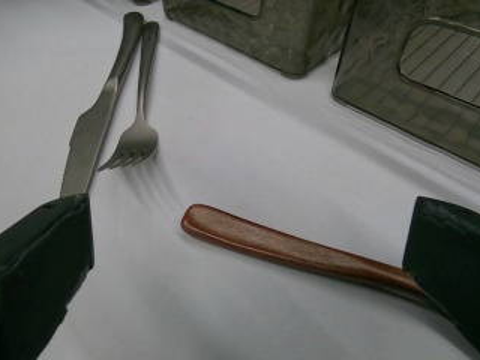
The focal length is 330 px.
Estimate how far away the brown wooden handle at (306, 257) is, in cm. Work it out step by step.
Real size ≈ 1.2 cm
Edge pixels: (303, 268), (311, 243)
Size in pixels = √((311 - 303)² + (268 - 243)²) = 26 px
Distance from the camera = focal length · real size / size in pixels = 330 · 1.2 / 26 = 15.2 cm
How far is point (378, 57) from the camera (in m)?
0.17
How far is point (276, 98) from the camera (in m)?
0.21
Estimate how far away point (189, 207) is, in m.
0.15
